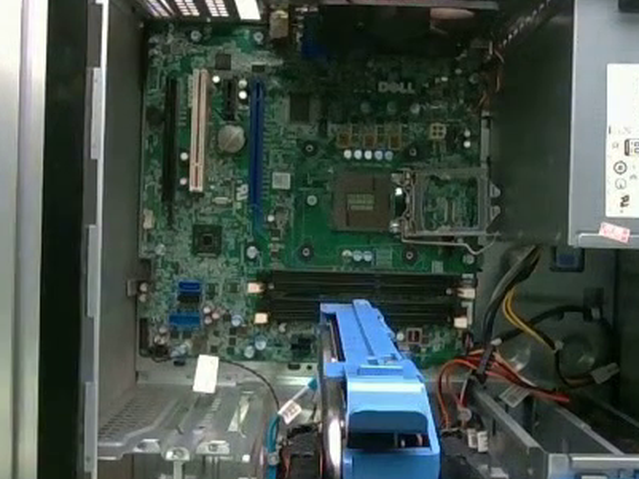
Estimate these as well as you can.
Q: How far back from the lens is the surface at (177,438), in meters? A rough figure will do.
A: The surface at (177,438) sits about 0.34 meters away.
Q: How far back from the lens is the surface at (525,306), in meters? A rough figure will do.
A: The surface at (525,306) sits about 0.47 meters away.
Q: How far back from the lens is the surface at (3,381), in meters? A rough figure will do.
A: The surface at (3,381) sits about 0.47 meters away.
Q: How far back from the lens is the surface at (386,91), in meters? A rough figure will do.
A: The surface at (386,91) sits about 0.45 meters away.
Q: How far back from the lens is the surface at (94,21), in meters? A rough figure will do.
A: The surface at (94,21) sits about 0.30 meters away.
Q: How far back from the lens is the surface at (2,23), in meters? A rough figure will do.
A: The surface at (2,23) sits about 0.47 meters away.
